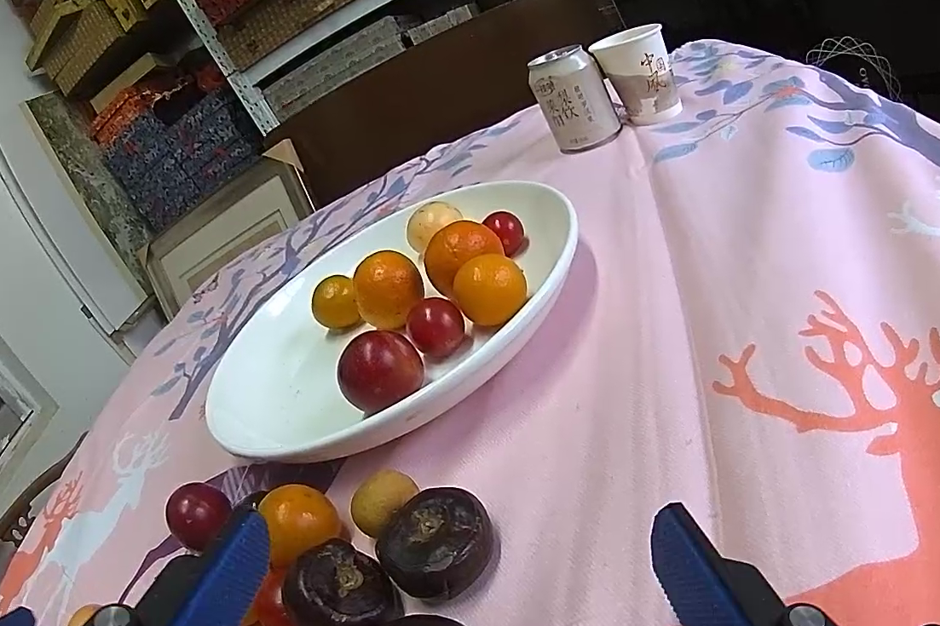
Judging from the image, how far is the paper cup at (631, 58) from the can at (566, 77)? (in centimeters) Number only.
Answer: 6.1
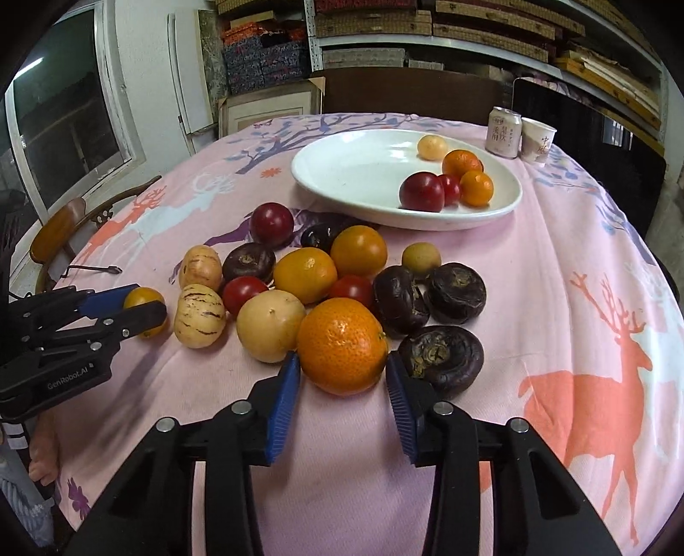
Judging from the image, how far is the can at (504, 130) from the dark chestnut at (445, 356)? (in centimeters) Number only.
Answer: 43.8
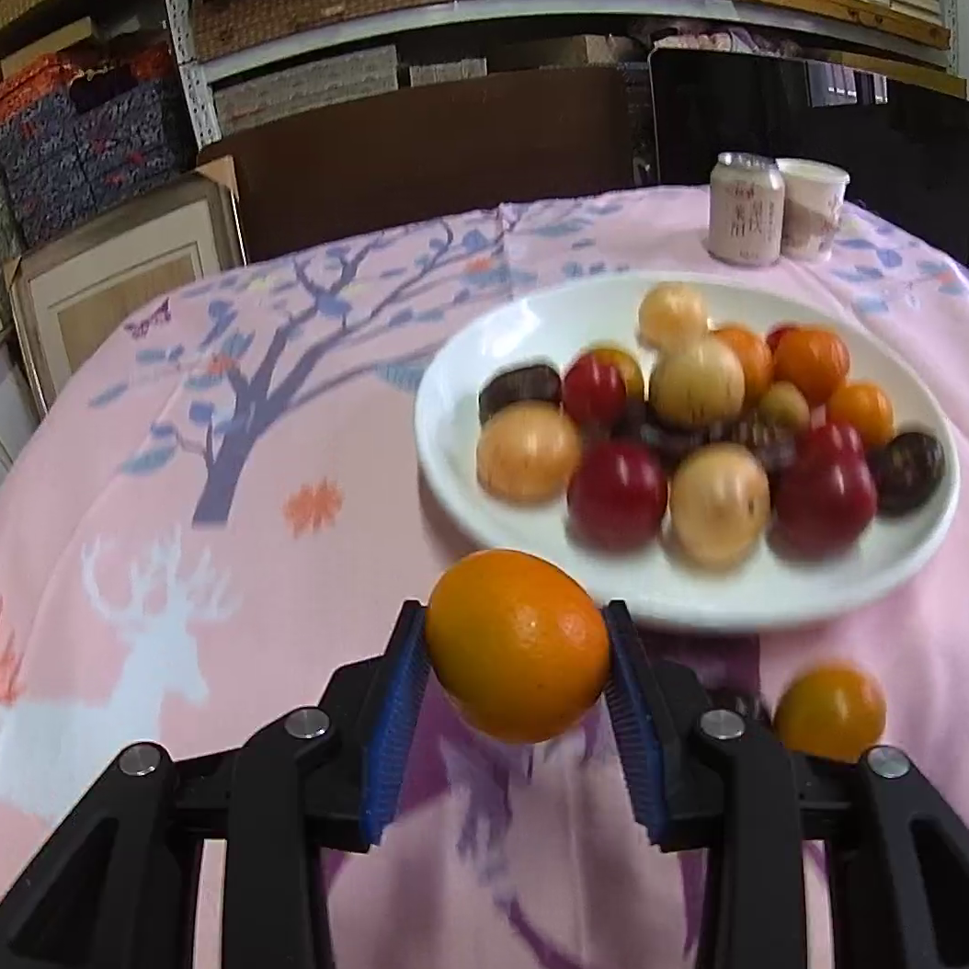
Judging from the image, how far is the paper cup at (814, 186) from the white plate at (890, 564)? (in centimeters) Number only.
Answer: 37.1
